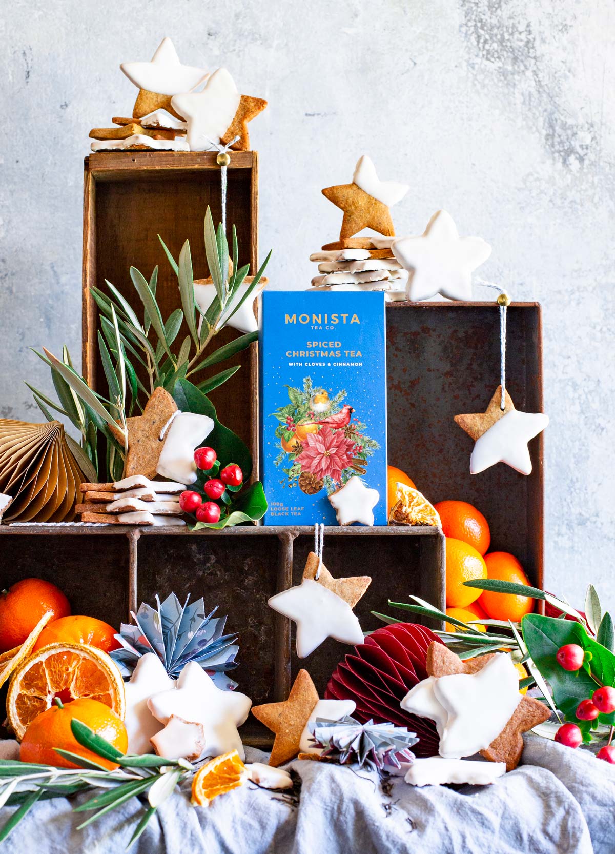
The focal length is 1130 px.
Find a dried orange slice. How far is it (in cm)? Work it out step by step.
Pixel: (62, 682)
Edge pixels: (7, 697), (117, 669)
Apparent span = √((117 − 7)² + (697 − 669)²) = 114 px
Actual span ≈ 6.7 cm
Distance = focal length × actual span / apparent span = 1130 × 6.7 / 114 = 66.4 cm
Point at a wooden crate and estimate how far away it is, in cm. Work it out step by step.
Pixel: (177, 218)
Edge pixels: (141, 151), (256, 458)
Apparent span = √((256 − 141)² + (458 − 151)²) = 328 px
Actual span ≈ 25.5 cm
Distance = focal length × actual span / apparent span = 1130 × 25.5 / 328 = 87.9 cm
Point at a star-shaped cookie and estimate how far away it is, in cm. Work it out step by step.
Pixel: (518, 717)
Edge pixels: (436, 644), (522, 752)
Apparent span = √((522 − 436)² + (752 − 644)²) = 138 px
Actual span ≈ 8.0 cm
Distance = focal length × actual span / apparent span = 1130 × 8.0 / 138 = 65.5 cm
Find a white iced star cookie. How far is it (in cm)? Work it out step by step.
Pixel: (467, 706)
Edge pixels: (410, 713), (518, 684)
Apparent span = √((518 − 410)² + (713 − 684)²) = 112 px
Actual span ≈ 6.4 cm
Distance = focal length × actual span / apparent span = 1130 × 6.4 / 112 = 64.6 cm
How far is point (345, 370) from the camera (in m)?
0.760
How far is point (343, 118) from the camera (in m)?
0.983
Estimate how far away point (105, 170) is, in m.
0.827
